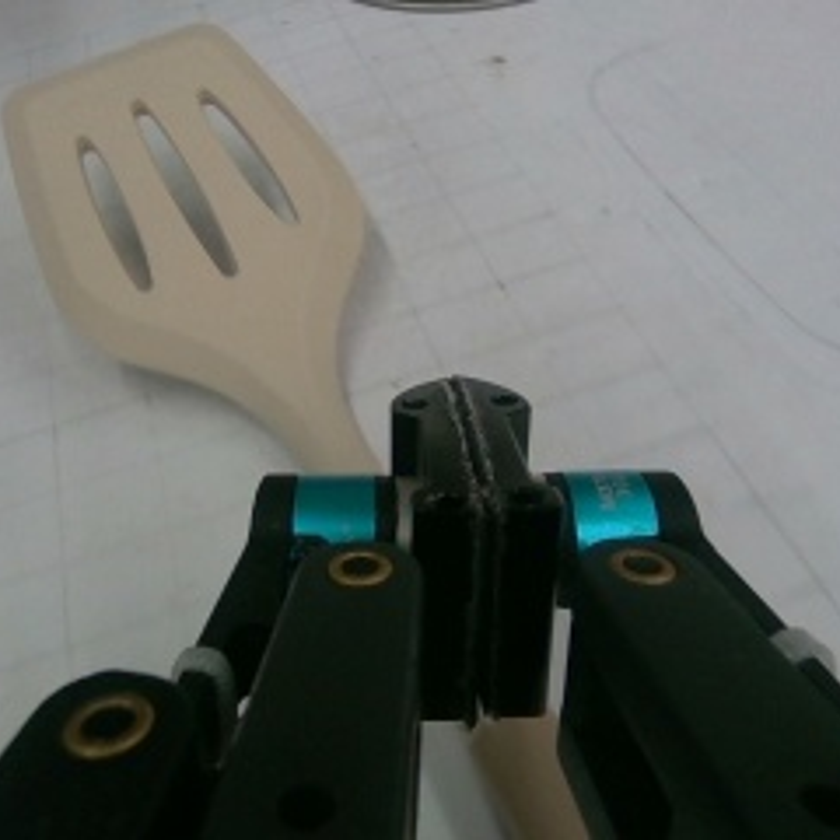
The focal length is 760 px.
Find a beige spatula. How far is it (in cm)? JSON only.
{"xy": [222, 211], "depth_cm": 18.9}
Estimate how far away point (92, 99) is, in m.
0.20
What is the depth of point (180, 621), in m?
0.15
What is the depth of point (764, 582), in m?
0.15
